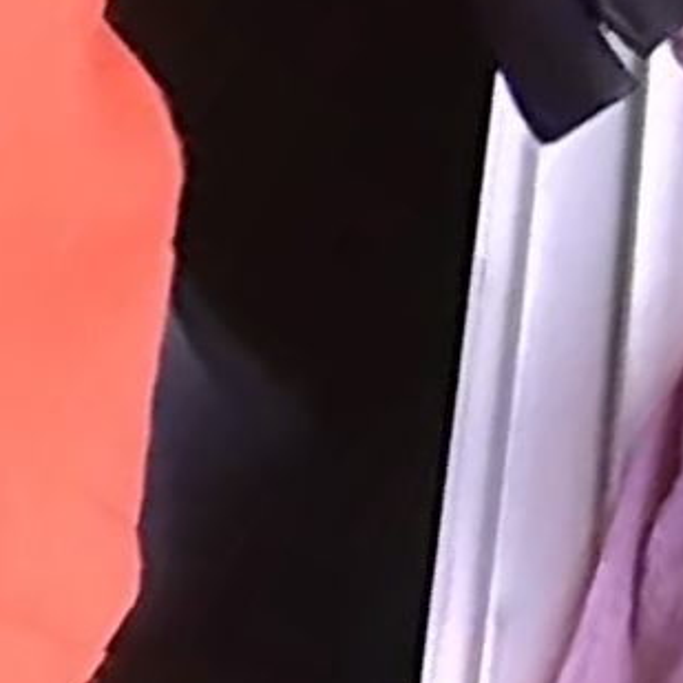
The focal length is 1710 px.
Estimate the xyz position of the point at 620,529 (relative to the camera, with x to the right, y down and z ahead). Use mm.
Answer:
(82, 55, 497)

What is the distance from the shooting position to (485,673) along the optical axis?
493 millimetres

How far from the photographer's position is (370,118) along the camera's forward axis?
607mm

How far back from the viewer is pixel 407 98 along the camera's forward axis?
595 millimetres

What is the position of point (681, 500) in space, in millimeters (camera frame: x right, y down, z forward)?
(98, 46, 488)

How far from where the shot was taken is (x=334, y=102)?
1.998 feet

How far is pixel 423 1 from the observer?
0.57 metres

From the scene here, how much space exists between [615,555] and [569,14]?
159 millimetres

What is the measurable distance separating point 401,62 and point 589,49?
169 millimetres

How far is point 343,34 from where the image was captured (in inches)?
23.34

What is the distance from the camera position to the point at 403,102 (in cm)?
59.6

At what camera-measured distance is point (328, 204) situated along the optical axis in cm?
63.1

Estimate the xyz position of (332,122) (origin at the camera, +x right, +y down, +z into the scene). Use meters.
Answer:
(-0.002, -0.076, 0.613)

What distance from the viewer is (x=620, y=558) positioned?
492 mm
